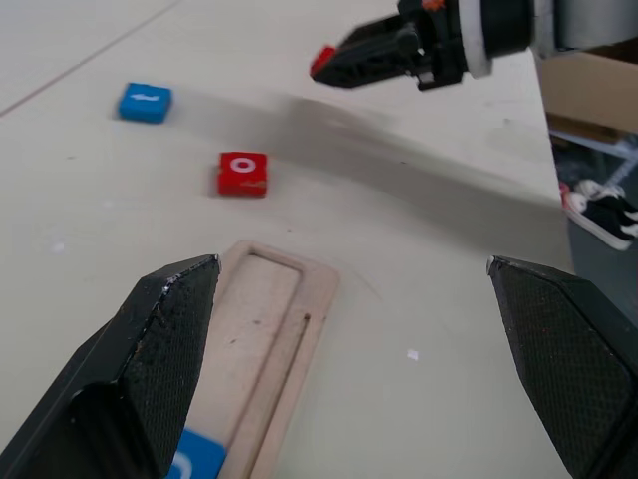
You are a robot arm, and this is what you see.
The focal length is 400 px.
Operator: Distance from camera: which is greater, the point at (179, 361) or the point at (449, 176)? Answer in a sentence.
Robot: The point at (449, 176) is the farther one.
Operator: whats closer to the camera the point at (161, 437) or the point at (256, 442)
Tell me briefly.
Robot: The point at (161, 437), it seems.
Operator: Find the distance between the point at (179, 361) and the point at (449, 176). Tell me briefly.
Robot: Just about 10.1 in.
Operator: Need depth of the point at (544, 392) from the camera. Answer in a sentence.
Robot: I'd estimate 3.1 in.
